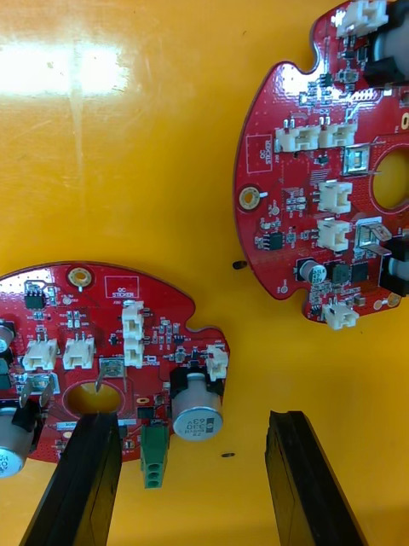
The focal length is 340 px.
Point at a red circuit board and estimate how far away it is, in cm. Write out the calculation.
Location: (383, 122)
Opposite edges: (321, 17), (321, 321)
Size in pixels = 321 - 17 = 304 px
Physical size ≈ 8.6 cm
Distance from the camera = focal length * physical size / size in pixels = 340 * 8.6 / 304 = 9.6 cm
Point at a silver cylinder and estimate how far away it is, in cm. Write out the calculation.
Location: (195, 412)
Opposite edges: (194, 373), (199, 440)
Size in pixels = sqrt((199 - 194)^2 + (440 - 373)^2) = 67 px
Physical size ≈ 2.1 cm
Distance from the camera = focal length * physical size / size in pixels = 340 * 2.1 / 67 = 10.7 cm
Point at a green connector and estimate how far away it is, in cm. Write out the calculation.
Location: (153, 444)
Opposite edges: (154, 426), (154, 487)
Size in pixels = 487 - 426 = 61 px
Physical size ≈ 2.2 cm
Distance from the camera = focal length * physical size / size in pixels = 340 * 2.2 / 61 = 12.3 cm
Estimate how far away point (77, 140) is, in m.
0.10
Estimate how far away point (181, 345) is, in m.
0.11
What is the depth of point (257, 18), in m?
0.09
